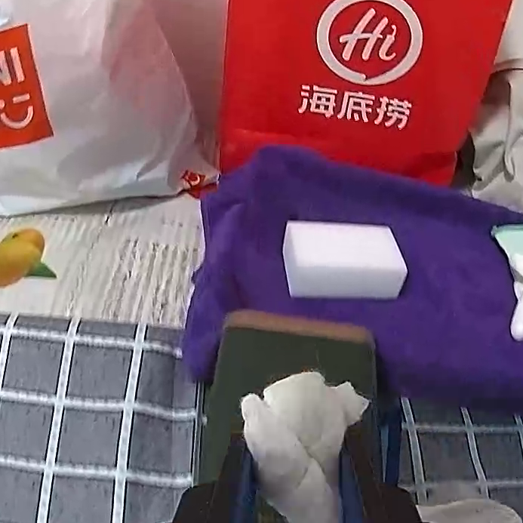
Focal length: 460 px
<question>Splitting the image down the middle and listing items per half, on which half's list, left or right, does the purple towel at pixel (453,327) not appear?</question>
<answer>left</answer>
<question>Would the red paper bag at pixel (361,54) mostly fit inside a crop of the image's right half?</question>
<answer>yes</answer>
